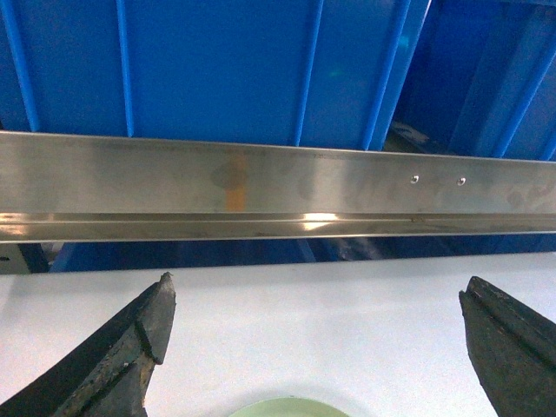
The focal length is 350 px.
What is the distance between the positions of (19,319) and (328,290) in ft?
1.044

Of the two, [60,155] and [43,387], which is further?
[60,155]

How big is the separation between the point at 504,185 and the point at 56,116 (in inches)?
17.03

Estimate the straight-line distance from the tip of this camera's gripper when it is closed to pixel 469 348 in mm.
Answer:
48

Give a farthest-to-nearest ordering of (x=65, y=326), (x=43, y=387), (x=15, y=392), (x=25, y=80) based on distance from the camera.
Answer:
(x=65, y=326)
(x=15, y=392)
(x=25, y=80)
(x=43, y=387)

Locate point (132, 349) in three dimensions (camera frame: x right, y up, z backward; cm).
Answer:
(-3.4, -3.0, -7.8)

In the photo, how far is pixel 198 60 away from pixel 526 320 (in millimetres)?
254

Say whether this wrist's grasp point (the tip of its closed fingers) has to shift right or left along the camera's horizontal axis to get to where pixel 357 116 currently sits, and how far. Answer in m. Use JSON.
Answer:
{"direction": "right", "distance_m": 0.054}

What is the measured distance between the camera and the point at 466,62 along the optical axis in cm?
36.6

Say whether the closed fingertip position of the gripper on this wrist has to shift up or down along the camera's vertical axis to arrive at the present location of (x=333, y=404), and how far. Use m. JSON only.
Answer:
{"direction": "down", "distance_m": 0.149}

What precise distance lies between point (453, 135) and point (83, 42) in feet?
1.175

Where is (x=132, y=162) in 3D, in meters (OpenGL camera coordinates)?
(-0.122, 0.043, -0.280)

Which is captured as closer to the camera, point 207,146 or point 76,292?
point 207,146

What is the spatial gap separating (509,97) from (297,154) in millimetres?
222

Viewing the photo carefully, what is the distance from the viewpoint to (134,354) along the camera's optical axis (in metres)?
0.079

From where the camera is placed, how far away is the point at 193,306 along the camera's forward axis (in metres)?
0.375

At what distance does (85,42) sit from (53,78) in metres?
0.035

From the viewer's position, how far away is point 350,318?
398 millimetres

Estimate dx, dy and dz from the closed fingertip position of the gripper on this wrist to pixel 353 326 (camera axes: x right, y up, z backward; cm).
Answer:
(6.7, -10.0, -29.0)

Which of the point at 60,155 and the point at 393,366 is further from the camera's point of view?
the point at 393,366

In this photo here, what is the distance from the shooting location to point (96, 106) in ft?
0.848

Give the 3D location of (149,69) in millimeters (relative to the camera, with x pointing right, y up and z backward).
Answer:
(-98, 107, -253)

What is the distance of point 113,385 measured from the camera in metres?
0.072

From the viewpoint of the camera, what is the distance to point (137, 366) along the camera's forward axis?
0.081 meters

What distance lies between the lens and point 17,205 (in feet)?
0.924

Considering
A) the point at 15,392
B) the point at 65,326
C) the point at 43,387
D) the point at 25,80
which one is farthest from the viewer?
the point at 65,326

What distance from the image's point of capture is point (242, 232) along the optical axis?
1.133 feet
